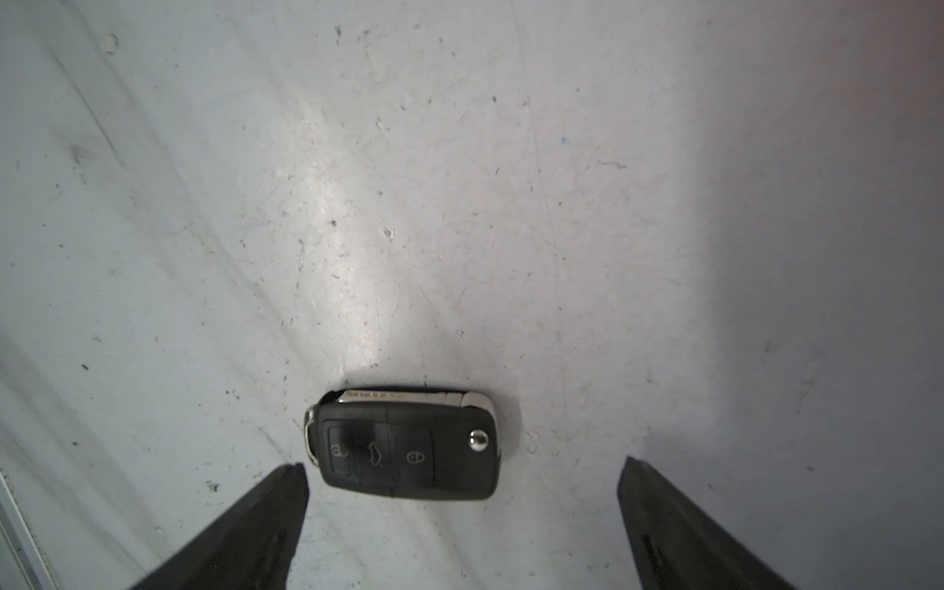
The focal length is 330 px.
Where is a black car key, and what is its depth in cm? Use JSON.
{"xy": [401, 443], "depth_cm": 10.6}
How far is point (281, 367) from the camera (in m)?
0.127
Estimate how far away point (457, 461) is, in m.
0.105
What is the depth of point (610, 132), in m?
0.096
